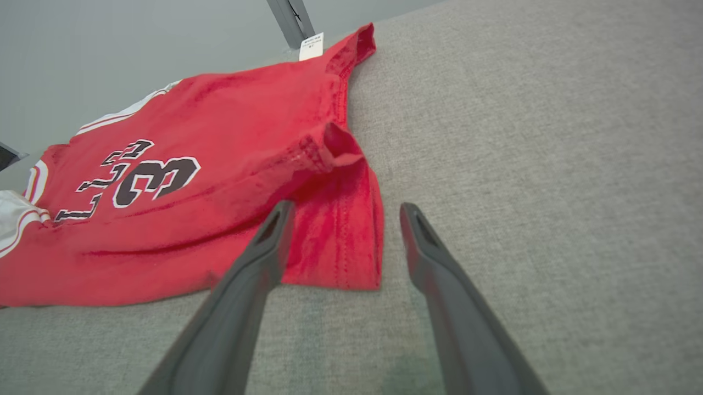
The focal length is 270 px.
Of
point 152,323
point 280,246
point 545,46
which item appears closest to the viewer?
point 280,246

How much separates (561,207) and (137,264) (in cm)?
23.9

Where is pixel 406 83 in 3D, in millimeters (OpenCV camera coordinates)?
(41, -80, 193)

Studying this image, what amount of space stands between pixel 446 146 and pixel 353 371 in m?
0.121

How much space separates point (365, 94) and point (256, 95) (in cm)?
10.2

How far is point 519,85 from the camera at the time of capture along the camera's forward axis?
6.41 inches

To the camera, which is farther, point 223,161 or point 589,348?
point 223,161

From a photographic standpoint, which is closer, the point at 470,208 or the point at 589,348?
the point at 589,348

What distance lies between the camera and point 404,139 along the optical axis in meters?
0.162

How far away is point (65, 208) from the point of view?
0.228m

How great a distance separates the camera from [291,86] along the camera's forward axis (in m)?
0.228

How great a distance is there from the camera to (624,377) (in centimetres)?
8.2

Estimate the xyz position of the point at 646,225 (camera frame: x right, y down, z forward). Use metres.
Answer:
(0.122, 0.013, 0.103)

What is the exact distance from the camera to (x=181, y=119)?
0.246m

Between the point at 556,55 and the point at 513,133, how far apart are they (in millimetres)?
80

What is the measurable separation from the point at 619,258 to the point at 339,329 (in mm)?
116

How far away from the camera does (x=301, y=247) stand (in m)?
0.137

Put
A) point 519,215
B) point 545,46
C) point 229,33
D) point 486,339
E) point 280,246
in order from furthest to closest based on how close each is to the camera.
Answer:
point 229,33 → point 545,46 → point 519,215 → point 280,246 → point 486,339

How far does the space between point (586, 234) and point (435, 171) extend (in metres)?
0.070

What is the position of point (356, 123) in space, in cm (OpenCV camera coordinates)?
(0.5, -4.8, 18.3)

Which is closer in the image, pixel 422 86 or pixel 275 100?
pixel 422 86

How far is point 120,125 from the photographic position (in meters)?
0.288

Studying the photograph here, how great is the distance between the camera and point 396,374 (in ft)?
0.331
